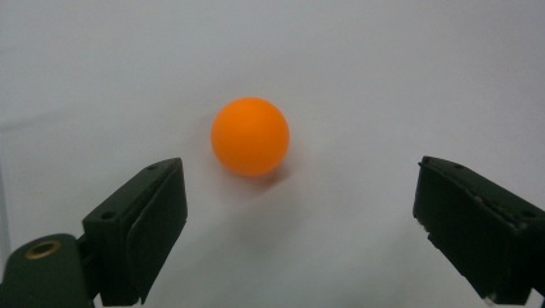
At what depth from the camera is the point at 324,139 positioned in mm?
171

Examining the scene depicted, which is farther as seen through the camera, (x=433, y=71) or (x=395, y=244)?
(x=433, y=71)

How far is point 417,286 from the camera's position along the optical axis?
0.134m

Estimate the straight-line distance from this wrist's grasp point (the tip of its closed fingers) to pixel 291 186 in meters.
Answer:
0.041

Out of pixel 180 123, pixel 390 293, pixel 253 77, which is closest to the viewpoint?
pixel 390 293

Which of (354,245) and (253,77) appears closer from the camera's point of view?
(354,245)

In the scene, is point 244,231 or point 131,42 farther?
point 131,42

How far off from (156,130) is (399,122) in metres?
0.153

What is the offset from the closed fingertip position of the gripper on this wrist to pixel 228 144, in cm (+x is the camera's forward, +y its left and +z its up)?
(1.7, 3.0, 1.2)

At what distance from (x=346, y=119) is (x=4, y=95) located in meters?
0.206

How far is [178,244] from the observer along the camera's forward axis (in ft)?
0.437

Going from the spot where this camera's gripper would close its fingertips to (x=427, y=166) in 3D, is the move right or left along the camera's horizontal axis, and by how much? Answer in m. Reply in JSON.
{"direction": "right", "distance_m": 0.031}

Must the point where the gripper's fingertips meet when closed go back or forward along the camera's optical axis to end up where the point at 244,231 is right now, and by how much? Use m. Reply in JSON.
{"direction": "forward", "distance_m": 0.026}

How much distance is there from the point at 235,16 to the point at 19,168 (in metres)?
0.173

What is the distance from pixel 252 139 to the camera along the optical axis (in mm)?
129

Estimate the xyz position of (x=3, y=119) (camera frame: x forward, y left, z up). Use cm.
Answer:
(15.6, 15.1, 1.9)

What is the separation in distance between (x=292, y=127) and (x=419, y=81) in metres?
0.108

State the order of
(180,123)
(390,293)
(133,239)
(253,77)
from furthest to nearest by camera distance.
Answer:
(253,77)
(180,123)
(390,293)
(133,239)

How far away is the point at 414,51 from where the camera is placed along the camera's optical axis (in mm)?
221

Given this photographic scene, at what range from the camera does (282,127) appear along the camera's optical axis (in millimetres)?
136

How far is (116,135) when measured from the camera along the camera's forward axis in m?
0.159

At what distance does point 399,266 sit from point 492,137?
0.117m

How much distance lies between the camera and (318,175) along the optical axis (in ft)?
0.520

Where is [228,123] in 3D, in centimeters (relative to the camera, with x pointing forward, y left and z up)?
(13.0, 2.1, 1.4)

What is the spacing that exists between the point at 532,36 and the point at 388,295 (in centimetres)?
27.2

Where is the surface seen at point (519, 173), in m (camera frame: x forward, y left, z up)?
(0.172, -0.154, -0.012)

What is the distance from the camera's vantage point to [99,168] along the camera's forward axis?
0.148 meters
